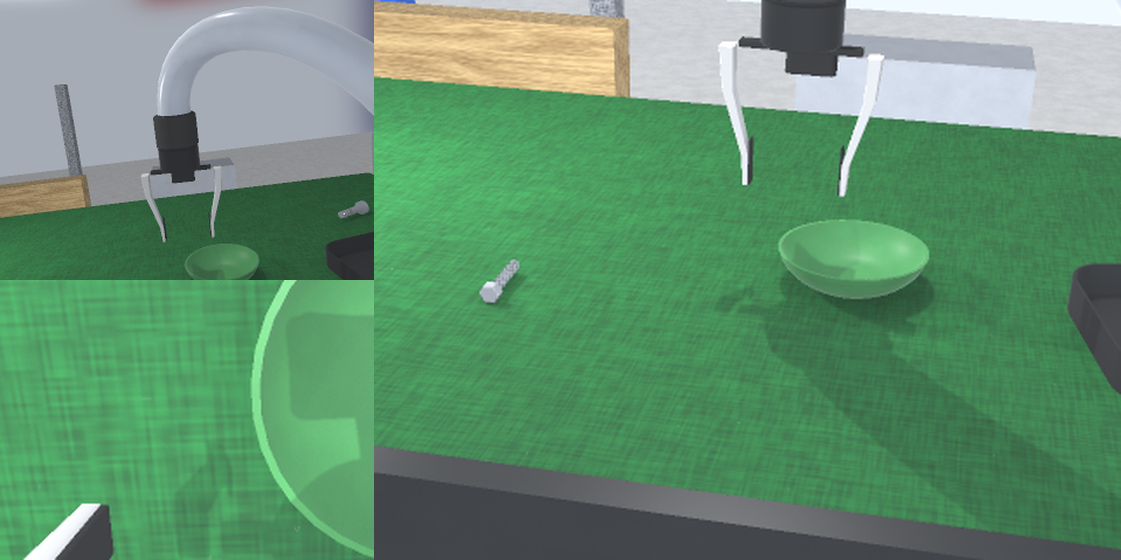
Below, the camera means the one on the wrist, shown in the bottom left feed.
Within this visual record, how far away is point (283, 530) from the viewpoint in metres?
0.197

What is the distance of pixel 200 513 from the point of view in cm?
20.4

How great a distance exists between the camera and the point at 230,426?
188 millimetres

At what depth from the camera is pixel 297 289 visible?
0.137 metres

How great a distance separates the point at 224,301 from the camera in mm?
172

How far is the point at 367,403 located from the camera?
0.166 metres

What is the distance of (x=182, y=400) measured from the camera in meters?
0.190
